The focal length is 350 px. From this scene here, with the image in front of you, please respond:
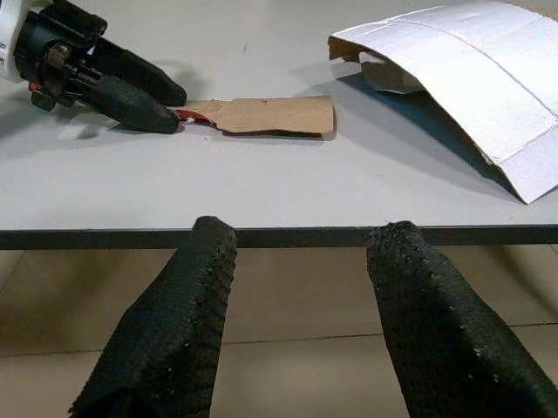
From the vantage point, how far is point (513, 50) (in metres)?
0.217

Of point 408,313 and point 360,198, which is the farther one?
point 360,198

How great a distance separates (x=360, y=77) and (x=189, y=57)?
0.173m

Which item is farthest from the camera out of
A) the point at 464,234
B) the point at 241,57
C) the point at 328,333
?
the point at 328,333

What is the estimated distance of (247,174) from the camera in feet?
0.701

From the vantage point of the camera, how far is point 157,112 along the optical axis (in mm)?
240

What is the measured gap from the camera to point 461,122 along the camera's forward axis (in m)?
0.194

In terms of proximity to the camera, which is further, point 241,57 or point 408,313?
point 241,57

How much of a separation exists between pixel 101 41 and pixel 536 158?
11.47 inches

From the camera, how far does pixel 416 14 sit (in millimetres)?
262

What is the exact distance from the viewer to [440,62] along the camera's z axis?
21.3 centimetres

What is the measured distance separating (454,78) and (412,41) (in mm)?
42

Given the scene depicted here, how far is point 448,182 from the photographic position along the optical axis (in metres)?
0.203

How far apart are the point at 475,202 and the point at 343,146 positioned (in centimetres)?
8.5

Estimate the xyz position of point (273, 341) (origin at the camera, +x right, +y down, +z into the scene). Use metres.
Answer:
(-0.013, 0.331, 0.862)

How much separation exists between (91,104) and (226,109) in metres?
0.091

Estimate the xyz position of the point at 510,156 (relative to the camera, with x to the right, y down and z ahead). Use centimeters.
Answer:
(12.7, -2.7, 19.3)

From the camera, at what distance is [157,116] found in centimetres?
24.0

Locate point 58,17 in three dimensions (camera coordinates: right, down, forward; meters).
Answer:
(-0.139, -0.119, 0.224)

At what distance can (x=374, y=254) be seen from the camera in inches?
3.86

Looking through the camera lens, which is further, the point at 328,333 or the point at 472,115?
the point at 328,333

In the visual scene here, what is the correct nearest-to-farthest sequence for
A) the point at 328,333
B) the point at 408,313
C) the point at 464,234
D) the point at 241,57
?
the point at 408,313
the point at 464,234
the point at 241,57
the point at 328,333
